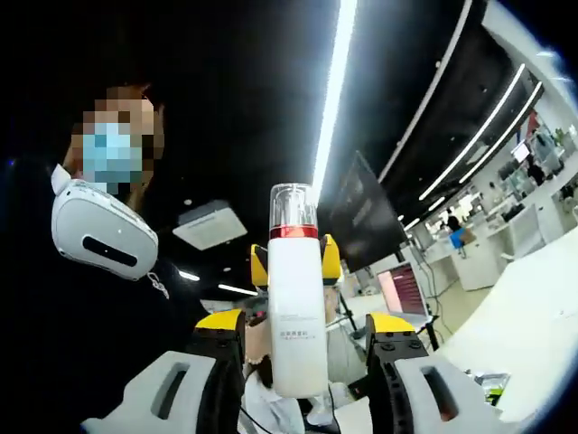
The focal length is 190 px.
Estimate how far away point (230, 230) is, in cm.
294.1
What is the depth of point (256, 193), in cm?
290.6
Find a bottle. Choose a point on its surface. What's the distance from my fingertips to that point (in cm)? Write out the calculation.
Where the fingertips would meet: at (317, 303), depth ≈ 12.8 cm
Bottle: at (295, 276), depth ≈ 12.1 cm
Forward = object depth - fingertip depth = 12.1 - 12.8 = -0.7 cm
Right of the fingertips ≈ -1.5 cm
Down from the fingertips ≈ -2.3 cm
Straight-line distance = √(forward² + right² + down²) = √((-0.7)² + (-1.5)² + (-2.3)²) = 2.8 cm
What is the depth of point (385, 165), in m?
3.402
